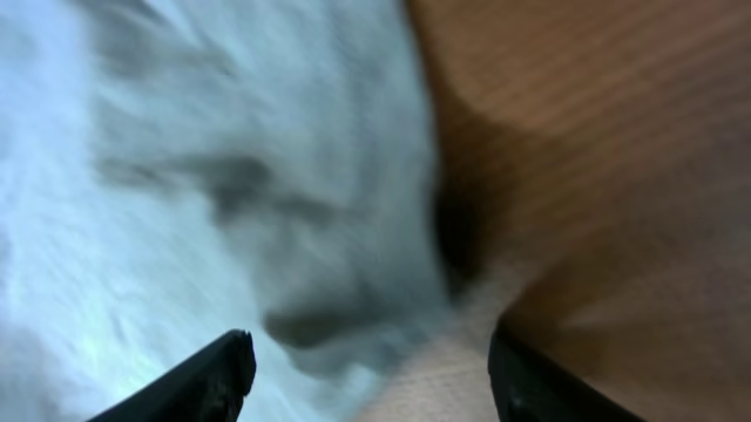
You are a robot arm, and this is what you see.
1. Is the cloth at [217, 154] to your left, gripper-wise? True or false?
True
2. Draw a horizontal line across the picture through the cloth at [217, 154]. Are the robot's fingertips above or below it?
In the picture, the robot's fingertips are below the cloth at [217, 154].
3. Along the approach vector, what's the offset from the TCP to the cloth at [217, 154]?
Estimated 1.8 inches.
